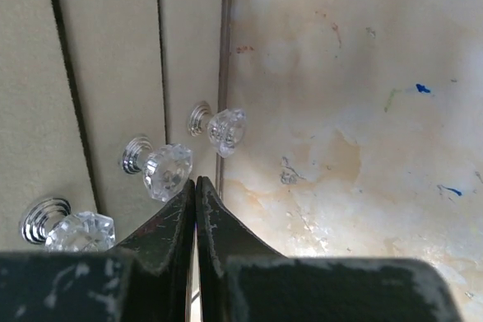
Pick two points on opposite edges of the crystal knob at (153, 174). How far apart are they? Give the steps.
True span ≈ 1.5 cm
Opposite edges: (149, 194), (161, 146)
Span in pixels = √((161 − 149)² + (194 − 146)²) = 49 px
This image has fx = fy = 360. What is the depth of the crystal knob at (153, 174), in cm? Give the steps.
Depth = focal length × true span / span in pixels = 360 × 1.5 / 49 = 11.0 cm
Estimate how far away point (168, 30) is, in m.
0.107
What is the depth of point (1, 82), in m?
0.071
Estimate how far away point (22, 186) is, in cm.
8.2
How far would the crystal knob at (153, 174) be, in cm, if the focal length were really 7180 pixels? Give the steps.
Depth = focal length × true span / span in pixels = 7180 × 1.5 / 49 = 219.8 cm
